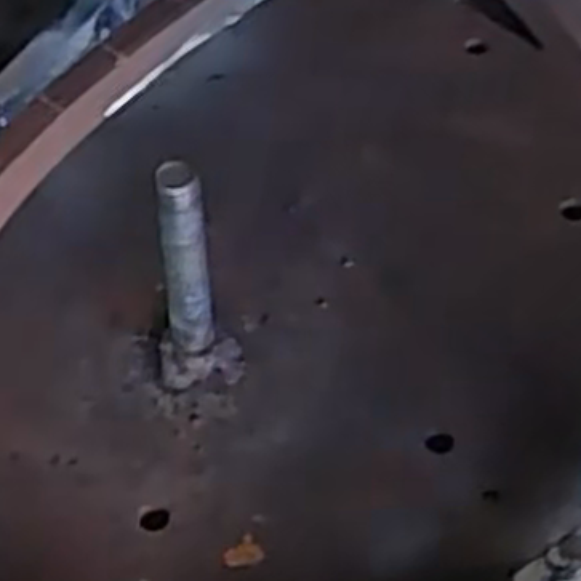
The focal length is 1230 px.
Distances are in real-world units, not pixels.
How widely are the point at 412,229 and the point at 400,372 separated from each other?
0.06 m

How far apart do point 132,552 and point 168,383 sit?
2.12 inches

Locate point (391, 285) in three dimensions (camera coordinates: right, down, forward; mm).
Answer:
(30, -1, 376)

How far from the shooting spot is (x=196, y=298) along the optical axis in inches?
13.00

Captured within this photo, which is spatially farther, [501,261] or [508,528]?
[501,261]

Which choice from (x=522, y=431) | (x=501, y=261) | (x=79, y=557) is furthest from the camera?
(x=501, y=261)

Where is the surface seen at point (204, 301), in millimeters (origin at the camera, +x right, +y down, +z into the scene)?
(-23, 3, 332)

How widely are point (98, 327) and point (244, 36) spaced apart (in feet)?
0.45

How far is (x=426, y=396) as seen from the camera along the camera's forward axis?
0.35 meters

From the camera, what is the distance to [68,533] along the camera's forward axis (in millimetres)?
316

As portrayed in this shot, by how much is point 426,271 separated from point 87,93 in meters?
0.15

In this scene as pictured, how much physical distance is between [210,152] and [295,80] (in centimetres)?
4.6

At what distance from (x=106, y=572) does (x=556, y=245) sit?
0.568ft

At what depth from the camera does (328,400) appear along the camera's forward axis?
346mm

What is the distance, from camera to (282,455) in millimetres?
334

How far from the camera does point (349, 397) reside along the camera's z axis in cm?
34.8

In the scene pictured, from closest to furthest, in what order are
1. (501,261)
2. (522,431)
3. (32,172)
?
(32,172), (522,431), (501,261)

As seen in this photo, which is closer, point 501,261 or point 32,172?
point 32,172

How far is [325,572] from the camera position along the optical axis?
12.18 inches

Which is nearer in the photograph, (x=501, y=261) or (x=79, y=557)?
(x=79, y=557)

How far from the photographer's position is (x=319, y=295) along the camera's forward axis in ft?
1.21

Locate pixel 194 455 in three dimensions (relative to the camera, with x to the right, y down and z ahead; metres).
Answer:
(-0.026, 0.045, 0.332)

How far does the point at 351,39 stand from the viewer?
0.45 meters
